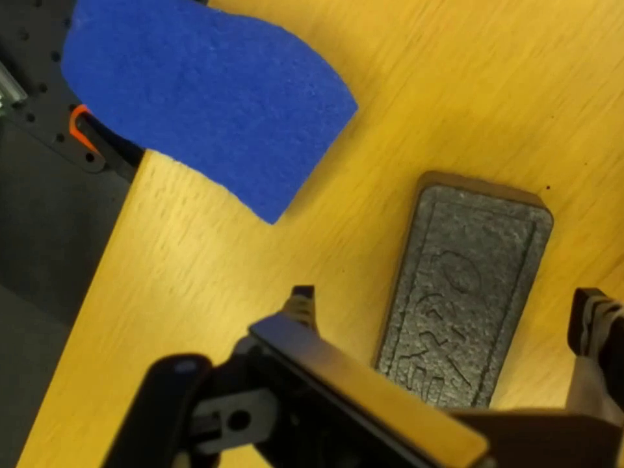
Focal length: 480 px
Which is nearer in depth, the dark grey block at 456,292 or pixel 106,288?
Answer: the dark grey block at 456,292
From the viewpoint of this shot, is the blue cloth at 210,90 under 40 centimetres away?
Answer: yes
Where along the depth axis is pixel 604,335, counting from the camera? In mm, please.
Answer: ~134 millimetres
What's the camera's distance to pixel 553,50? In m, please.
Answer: ~0.175 metres
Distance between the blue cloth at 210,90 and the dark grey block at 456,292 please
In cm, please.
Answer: ~12.1 centimetres
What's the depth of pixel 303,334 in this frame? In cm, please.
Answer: ~11.6 centimetres
